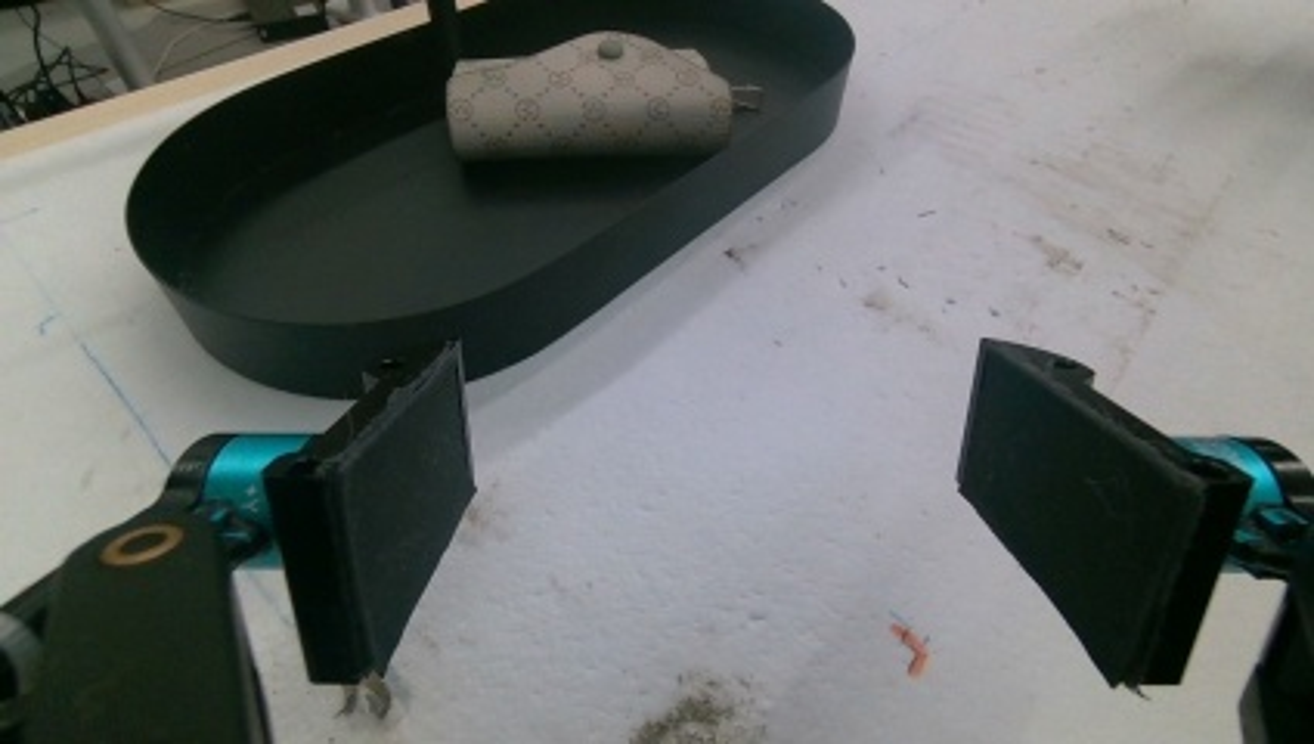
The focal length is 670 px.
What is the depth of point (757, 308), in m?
0.221
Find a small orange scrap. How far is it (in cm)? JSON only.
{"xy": [915, 649], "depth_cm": 14.6}
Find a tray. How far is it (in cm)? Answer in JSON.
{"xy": [311, 333], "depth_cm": 16.8}
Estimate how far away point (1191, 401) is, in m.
0.198
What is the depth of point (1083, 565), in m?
0.079
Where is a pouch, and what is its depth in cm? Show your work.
Location: (590, 103)
Opposite edges: (447, 99), (729, 90)
Size in the image = sqrt((729 - 447)^2 + (99 - 90)^2) = 282 px
Real size: about 10.7 cm
Depth = focal length * real size / size in the image = 670 * 10.7 / 282 = 25.4 cm
